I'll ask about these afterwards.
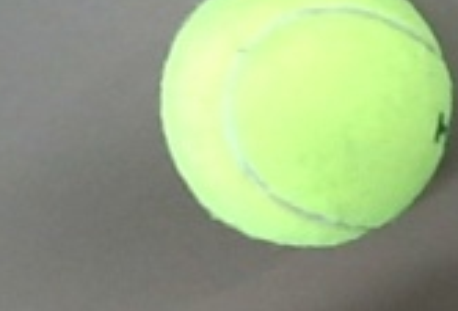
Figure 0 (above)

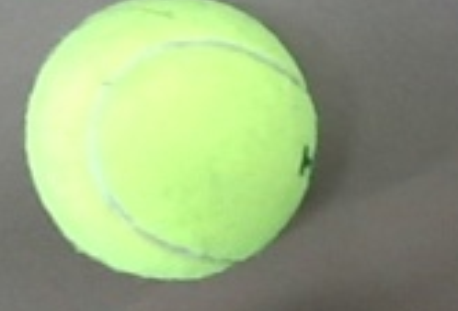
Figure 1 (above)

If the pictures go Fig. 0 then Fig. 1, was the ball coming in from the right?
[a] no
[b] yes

b

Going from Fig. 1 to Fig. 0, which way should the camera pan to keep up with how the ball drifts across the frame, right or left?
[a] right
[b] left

a

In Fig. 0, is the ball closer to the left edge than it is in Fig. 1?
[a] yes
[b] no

b

